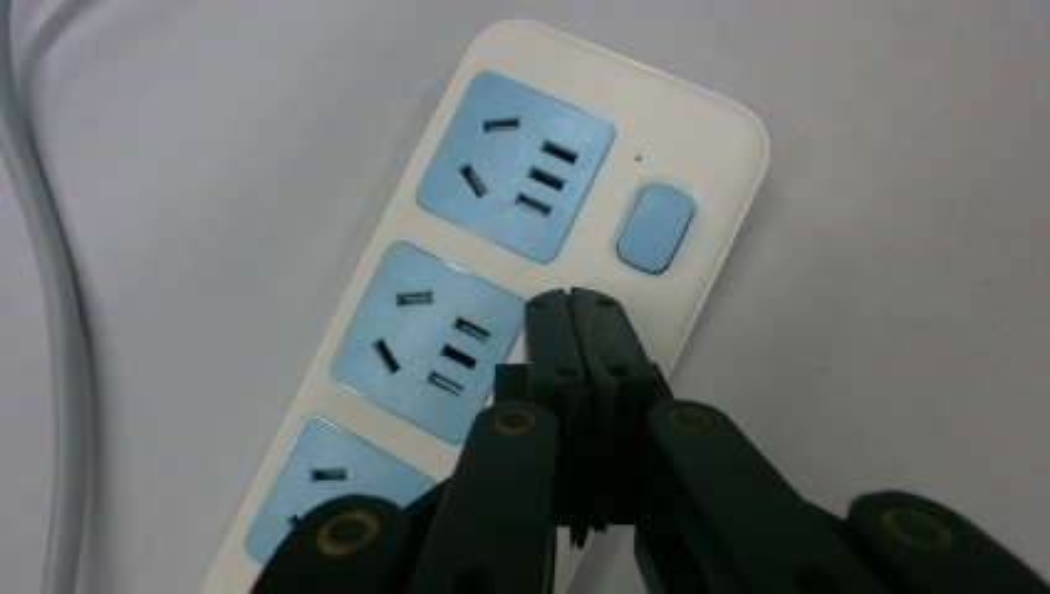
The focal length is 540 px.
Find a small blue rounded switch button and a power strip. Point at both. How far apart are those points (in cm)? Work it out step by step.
Small blue rounded switch button: at (662, 216), depth ≈ 11.2 cm
Power strip: at (580, 179), depth ≈ 11.6 cm
Offset across the image ≈ 1.9 cm
Depth offset = 11.6 - 11.2 = 0.4 cm
Distance = sqrt(offset across the image^2 + depth offset^2) = sqrt(1.9^2 + 0.4^2) = 1.9 cm
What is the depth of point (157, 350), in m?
0.15
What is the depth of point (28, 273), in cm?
16.2
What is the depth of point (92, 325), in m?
0.16
